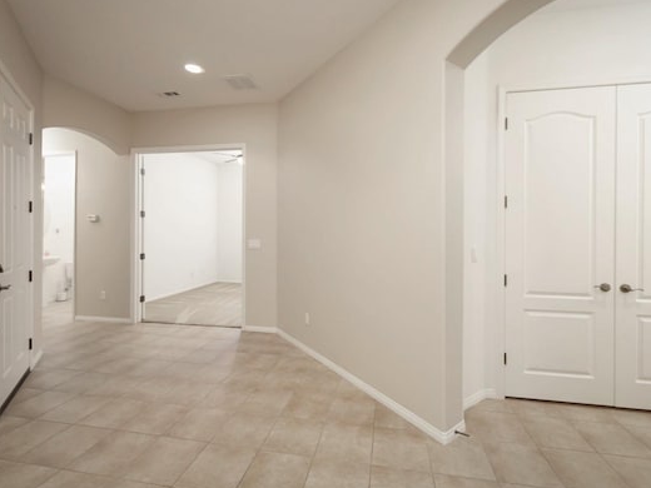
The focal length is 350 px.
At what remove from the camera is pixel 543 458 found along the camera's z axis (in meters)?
2.04

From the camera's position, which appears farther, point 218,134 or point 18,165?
point 218,134

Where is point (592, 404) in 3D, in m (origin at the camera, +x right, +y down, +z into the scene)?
(2.05, 1.23, 2.65)

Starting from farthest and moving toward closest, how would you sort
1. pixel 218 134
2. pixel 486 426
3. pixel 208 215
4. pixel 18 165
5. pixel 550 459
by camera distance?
pixel 208 215, pixel 218 134, pixel 18 165, pixel 486 426, pixel 550 459

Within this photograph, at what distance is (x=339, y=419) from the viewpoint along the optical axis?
97.9 inches

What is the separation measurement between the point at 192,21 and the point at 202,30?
131 mm

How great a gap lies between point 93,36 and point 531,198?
156 inches

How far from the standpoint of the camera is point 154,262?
6819 millimetres

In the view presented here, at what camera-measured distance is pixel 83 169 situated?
17.2 ft

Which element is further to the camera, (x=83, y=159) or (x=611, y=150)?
(x=83, y=159)

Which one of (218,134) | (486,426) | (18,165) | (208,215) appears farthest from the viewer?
(208,215)

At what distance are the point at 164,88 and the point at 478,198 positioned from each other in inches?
148

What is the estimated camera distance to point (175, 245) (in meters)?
7.48

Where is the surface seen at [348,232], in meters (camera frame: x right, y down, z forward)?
(0.21, -0.11, 3.16)

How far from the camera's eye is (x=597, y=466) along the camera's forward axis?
6.49ft

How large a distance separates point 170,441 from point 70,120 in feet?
12.4

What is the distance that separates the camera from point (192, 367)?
349cm

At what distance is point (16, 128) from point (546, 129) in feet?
14.1

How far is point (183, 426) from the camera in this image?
243 cm

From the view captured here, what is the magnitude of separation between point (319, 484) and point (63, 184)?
25.2 ft

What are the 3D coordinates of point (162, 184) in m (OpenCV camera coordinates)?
(-3.20, -1.17, 6.98)

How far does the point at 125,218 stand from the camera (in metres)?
5.09

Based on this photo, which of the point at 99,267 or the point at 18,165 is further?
the point at 99,267
